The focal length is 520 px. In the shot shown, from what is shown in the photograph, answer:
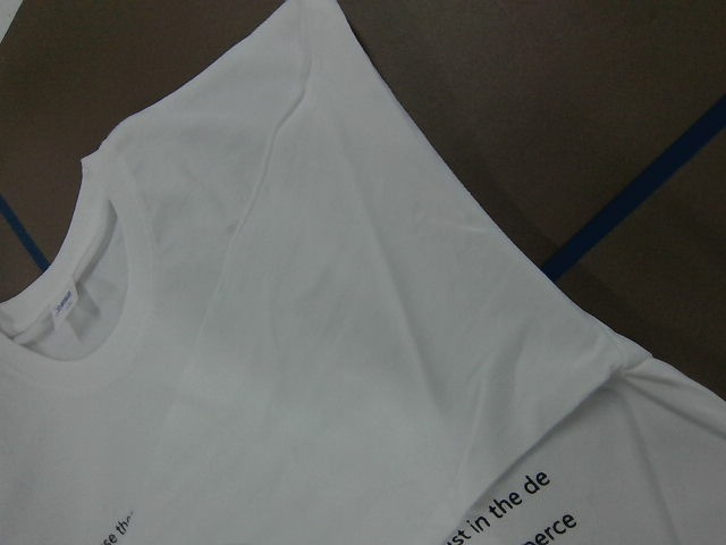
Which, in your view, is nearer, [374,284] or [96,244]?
[374,284]

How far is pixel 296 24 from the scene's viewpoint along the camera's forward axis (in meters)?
0.302

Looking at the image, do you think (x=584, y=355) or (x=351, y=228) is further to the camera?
(x=351, y=228)

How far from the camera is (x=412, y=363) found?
0.281 meters

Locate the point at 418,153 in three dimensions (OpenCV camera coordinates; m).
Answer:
(0.028, -0.061, 0.275)

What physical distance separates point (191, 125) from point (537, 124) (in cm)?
21.1

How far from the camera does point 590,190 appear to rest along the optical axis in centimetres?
24.8

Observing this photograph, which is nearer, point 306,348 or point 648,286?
point 648,286

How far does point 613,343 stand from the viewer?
23.6 cm

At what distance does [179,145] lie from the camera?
33.9 cm

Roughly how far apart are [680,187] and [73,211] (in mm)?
379

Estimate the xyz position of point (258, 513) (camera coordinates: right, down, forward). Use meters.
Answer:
(-0.066, 0.151, 0.325)

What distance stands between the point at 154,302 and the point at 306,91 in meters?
0.172

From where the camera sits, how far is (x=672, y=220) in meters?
0.235

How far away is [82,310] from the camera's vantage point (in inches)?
14.92

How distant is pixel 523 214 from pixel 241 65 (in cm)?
19.1

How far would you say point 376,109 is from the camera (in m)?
0.285

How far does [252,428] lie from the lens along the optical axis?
325 mm

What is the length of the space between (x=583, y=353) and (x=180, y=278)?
24.5cm

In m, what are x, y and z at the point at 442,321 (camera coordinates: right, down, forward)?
(0.041, 0.027, 0.273)

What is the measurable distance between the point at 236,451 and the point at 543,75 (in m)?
0.278

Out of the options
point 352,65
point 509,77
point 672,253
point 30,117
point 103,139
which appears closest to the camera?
point 672,253

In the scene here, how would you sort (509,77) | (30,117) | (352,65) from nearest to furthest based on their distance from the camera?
(509,77), (352,65), (30,117)
